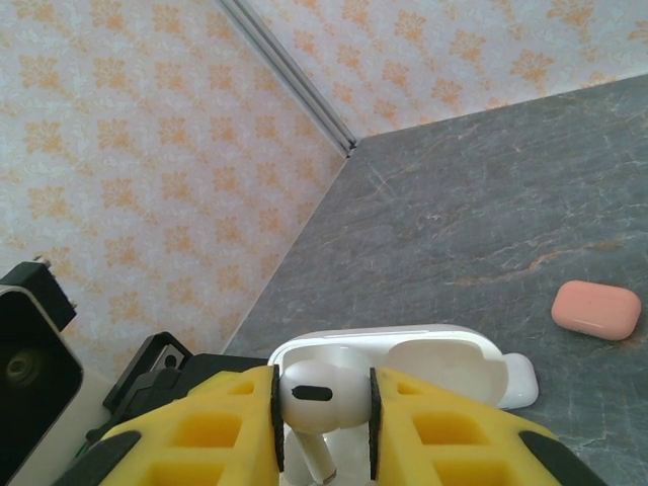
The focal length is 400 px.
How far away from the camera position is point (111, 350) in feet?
2.123

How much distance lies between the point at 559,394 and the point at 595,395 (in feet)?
0.082

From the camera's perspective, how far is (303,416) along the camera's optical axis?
81 mm

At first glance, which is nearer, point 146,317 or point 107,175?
point 107,175

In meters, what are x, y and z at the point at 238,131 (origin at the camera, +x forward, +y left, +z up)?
(0.770, 0.175, 0.211)

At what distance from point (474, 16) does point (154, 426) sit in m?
0.628

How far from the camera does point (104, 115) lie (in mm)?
628

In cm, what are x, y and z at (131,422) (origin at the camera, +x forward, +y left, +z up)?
(6.6, 3.3, -3.1)

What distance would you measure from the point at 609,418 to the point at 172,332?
642 millimetres

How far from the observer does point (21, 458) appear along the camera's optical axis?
0.331 ft

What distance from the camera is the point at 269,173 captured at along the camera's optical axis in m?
0.815

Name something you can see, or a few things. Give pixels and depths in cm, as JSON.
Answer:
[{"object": "white stemmed plastic earbud", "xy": [322, 393], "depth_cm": 8.1}, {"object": "closed coral-pink rounded case", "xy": [597, 309], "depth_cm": 31.6}]

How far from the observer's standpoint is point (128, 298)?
0.660 m

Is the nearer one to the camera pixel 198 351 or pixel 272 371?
pixel 272 371

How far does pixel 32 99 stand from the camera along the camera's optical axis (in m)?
0.571

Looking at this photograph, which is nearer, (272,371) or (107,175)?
(272,371)

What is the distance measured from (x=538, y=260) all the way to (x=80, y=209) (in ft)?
2.101

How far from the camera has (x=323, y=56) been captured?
0.754 metres
